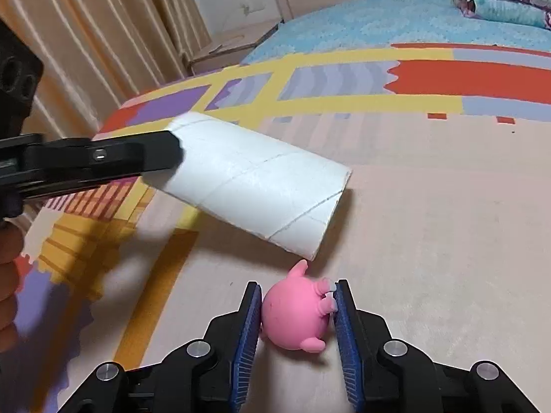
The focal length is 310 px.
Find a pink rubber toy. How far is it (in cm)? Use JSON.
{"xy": [293, 312], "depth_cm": 11.0}
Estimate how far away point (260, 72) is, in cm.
31.1
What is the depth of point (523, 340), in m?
0.095
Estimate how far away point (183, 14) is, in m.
1.501
